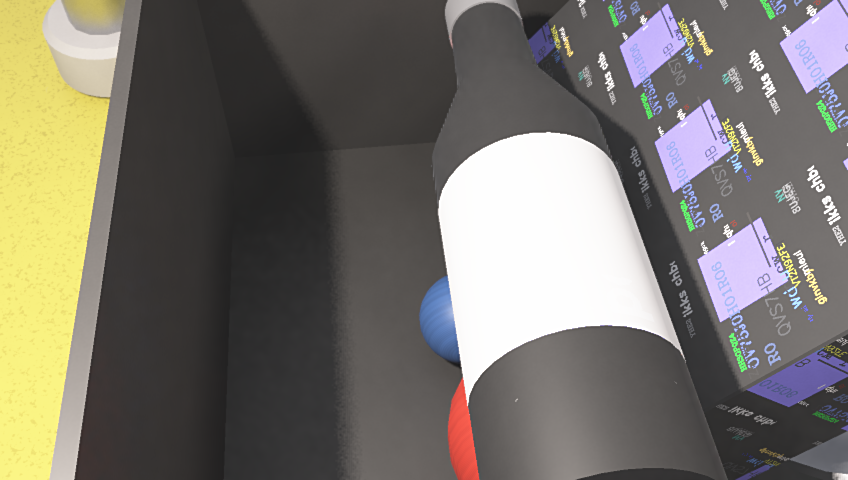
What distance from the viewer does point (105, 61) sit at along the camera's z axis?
49.2cm

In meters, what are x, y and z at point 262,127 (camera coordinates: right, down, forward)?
(-0.082, -0.057, 0.469)

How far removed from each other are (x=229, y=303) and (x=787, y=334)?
0.254 metres

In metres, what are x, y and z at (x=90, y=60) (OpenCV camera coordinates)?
(-0.178, -0.096, 0.491)

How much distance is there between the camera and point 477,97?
0.988 feet

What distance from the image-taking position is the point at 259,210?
0.462m

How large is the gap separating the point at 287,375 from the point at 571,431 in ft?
0.704

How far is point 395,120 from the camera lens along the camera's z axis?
475 mm

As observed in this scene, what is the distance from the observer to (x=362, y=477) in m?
0.374

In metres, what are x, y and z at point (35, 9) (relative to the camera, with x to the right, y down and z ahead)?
(-0.239, -0.142, 0.567)

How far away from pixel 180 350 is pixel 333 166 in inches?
7.36

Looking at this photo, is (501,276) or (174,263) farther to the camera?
(174,263)

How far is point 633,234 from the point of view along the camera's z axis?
264mm

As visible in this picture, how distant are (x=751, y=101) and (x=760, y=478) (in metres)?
0.162

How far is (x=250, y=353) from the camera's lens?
0.410 meters

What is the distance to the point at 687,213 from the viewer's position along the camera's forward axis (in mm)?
306

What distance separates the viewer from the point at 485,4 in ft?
1.179

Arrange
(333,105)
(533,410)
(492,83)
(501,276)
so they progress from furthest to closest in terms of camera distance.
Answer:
(333,105) → (492,83) → (501,276) → (533,410)

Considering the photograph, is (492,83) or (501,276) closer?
(501,276)

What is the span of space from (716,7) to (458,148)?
11.3 cm

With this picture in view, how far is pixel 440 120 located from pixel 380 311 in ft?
0.371

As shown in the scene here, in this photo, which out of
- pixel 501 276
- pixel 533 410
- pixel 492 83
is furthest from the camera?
pixel 492 83
